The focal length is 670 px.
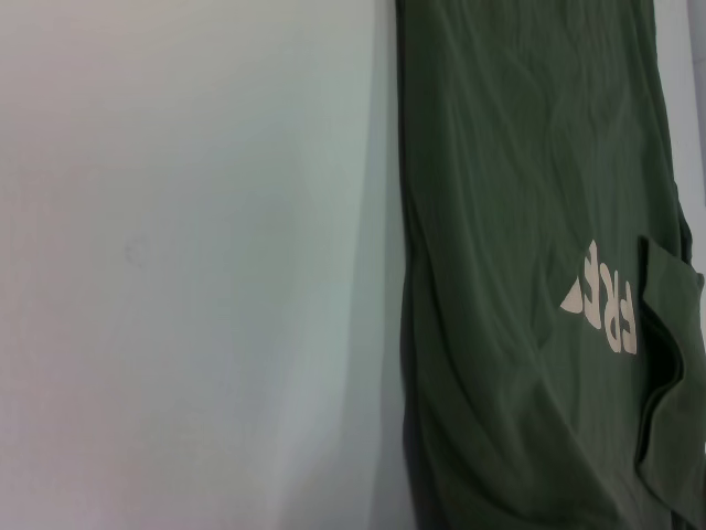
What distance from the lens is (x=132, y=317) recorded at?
0.117 m

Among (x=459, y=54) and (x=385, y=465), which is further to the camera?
(x=459, y=54)

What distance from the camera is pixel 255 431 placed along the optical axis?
0.138 metres

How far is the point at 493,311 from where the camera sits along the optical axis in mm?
213

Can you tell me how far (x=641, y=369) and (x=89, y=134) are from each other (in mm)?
383

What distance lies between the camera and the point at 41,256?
0.105 m

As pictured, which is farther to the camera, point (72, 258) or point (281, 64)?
point (281, 64)

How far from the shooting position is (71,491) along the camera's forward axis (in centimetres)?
10.4

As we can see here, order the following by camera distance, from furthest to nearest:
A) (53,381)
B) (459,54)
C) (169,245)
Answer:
(459,54) → (169,245) → (53,381)

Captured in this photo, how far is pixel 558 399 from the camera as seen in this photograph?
280 mm

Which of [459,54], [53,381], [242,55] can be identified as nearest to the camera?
[53,381]

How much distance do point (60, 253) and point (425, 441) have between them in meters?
0.122

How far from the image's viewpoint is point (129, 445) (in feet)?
0.372

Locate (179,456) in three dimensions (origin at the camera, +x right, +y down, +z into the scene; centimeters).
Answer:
(-3.0, 3.4, 12.1)

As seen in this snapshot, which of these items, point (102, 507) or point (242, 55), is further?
point (242, 55)

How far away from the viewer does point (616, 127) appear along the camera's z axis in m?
0.437

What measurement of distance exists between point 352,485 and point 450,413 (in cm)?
4.2

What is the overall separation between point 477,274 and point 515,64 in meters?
0.131

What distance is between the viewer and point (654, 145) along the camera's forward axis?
1.679 feet

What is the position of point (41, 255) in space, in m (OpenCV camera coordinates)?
(-0.047, -0.002, 0.105)

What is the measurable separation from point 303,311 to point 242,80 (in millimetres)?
54

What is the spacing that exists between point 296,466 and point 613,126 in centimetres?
36.7

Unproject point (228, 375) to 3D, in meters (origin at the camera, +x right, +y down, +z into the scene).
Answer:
(-0.023, 0.021, 0.134)
